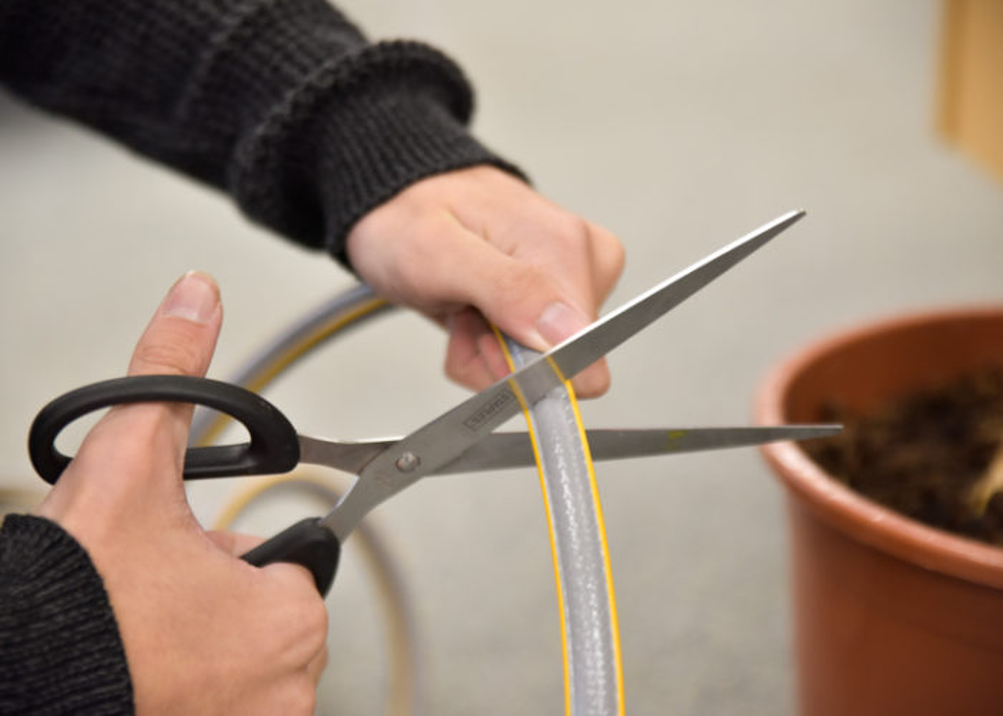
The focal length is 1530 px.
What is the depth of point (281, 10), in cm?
54.6
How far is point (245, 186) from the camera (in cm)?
54.8
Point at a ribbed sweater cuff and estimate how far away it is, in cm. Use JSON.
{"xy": [358, 142], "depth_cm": 52.4}
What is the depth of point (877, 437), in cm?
67.5
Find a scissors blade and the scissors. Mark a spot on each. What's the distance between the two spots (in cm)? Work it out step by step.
Scissors blade: at (601, 446), depth ≈ 47.4 cm
Scissors: at (430, 440), depth ≈ 45.9 cm
Difference across the image ≈ 5.2 cm
Depth difference = 47.4 - 45.9 = 1.5 cm
Total distance = sqrt(difference across the image^2 + depth difference^2) = sqrt(5.2^2 + 1.5^2) = 5.4 cm
